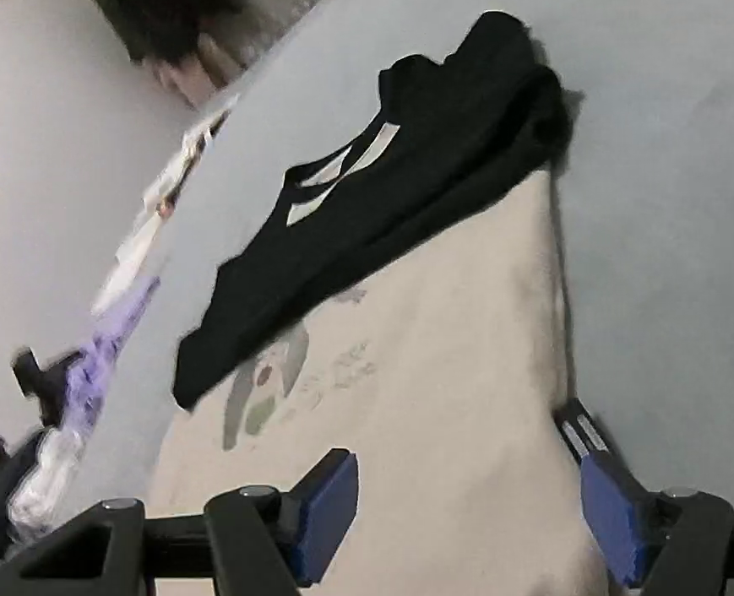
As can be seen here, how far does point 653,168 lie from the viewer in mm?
242

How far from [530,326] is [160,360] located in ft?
1.82

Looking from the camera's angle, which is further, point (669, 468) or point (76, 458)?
point (76, 458)

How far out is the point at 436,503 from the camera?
230 millimetres

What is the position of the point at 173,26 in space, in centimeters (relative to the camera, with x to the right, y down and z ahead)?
(-86.5, -114.8, 244.7)

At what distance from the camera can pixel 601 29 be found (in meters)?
0.35

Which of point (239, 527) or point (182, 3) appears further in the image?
point (182, 3)

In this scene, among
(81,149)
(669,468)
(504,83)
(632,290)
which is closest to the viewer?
(669,468)

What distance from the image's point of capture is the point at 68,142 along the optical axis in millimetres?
2343

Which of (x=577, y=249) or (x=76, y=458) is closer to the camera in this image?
(x=577, y=249)

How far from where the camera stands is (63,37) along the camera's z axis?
8.005ft

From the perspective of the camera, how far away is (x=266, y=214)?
0.67 metres

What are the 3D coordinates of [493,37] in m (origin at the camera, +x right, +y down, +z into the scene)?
(0.084, -0.184, 0.411)

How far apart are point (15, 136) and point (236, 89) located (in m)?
1.10

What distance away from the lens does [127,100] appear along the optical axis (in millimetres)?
2599

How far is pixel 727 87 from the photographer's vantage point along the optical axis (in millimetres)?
230

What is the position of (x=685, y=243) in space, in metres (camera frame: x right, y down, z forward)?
(0.114, -0.021, 0.207)

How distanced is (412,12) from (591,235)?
0.59m

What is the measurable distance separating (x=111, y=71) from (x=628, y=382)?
289.4 cm

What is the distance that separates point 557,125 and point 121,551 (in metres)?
0.29

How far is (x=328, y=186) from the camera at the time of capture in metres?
0.53

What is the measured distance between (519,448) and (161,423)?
1.469 feet

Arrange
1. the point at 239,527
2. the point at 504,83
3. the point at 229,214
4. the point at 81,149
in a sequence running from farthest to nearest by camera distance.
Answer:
1. the point at 81,149
2. the point at 229,214
3. the point at 504,83
4. the point at 239,527
